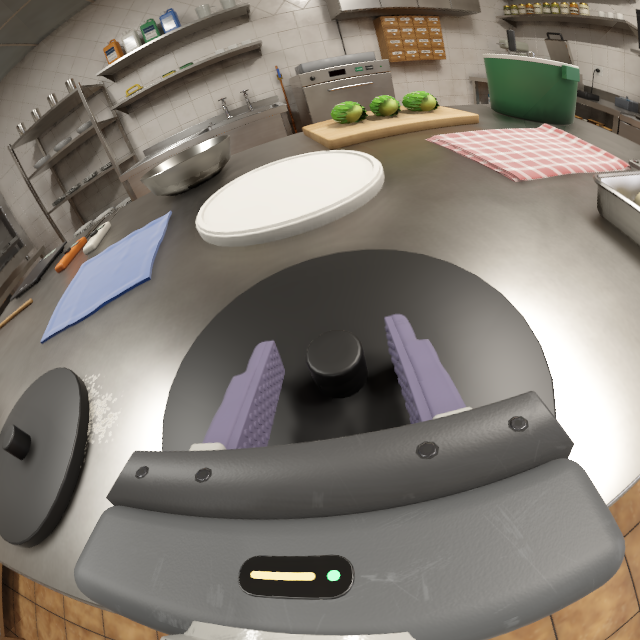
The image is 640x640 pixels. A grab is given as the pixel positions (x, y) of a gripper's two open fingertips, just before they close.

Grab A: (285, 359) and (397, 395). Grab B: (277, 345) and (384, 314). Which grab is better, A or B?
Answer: A

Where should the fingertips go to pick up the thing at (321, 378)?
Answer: [[293, 386], [385, 355]]

